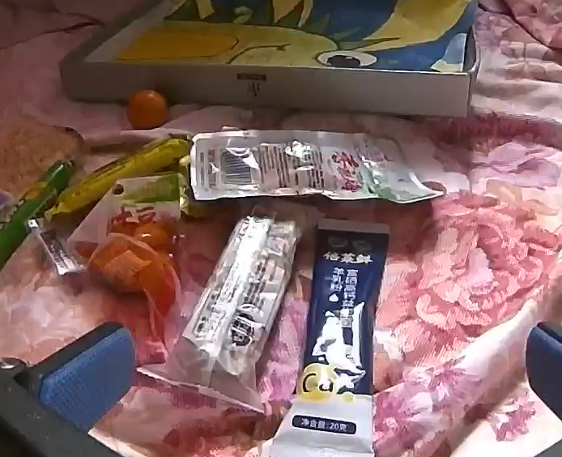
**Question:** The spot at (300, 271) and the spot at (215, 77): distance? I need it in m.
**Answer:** about 0.186 meters

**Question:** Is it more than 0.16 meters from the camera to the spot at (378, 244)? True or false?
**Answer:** true

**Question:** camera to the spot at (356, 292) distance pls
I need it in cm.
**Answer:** about 33.6 centimeters

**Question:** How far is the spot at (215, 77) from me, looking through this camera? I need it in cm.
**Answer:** about 46.1 centimeters

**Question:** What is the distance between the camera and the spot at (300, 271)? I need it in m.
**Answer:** about 0.360 meters

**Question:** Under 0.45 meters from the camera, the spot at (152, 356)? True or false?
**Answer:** true

